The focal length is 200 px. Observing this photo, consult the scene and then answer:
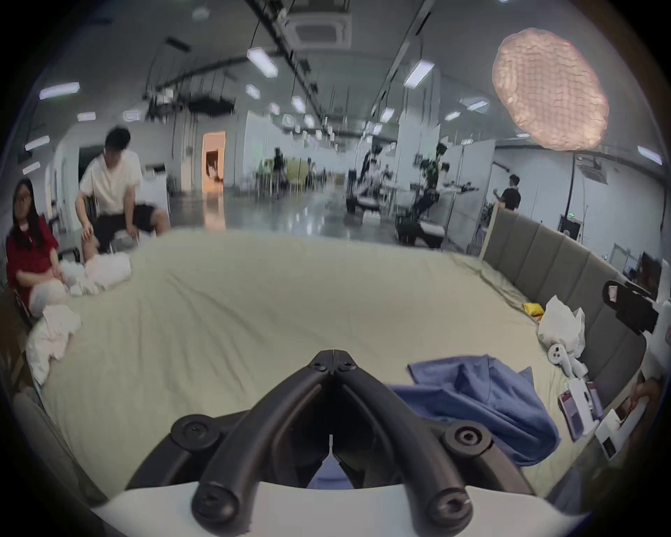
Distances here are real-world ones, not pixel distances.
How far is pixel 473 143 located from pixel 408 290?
3164 millimetres

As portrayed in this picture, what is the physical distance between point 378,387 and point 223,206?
15.334 ft

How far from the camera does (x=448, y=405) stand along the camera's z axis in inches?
9.50

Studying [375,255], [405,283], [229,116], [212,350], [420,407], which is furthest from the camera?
[229,116]

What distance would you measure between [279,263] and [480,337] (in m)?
0.681

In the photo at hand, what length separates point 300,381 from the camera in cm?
7.6

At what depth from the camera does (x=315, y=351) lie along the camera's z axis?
0.367m

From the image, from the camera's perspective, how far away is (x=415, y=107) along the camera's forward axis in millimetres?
4109

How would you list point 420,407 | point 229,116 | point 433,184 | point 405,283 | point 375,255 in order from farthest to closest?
point 229,116 → point 433,184 → point 375,255 → point 405,283 → point 420,407

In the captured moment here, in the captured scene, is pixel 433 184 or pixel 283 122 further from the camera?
pixel 283 122

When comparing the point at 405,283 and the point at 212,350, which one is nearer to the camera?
the point at 212,350

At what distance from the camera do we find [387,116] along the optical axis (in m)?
5.290

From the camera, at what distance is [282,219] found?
10.480ft

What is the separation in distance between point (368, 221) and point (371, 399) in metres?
3.434

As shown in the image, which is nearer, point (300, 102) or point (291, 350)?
point (291, 350)

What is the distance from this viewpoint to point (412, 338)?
1.399 ft

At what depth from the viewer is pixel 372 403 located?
6.4 cm

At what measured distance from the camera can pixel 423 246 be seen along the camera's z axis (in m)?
2.466

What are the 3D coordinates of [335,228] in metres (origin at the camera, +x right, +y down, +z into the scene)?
(-0.010, -0.619, 2.947)

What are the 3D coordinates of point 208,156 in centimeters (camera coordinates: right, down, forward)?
(-432.4, -384.5, 508.3)

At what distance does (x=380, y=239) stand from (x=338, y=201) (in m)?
2.704

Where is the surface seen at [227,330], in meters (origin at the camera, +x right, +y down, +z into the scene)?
(-0.233, 0.132, 0.372)

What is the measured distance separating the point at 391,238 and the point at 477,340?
2419 mm
